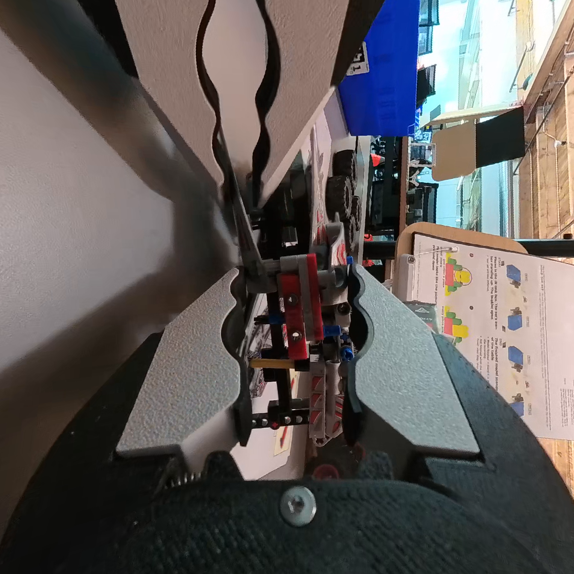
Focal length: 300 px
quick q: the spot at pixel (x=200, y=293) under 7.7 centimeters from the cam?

no

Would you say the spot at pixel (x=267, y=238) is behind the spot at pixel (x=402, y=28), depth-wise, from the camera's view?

no

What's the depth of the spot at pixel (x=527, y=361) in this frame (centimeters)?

45.3 centimeters

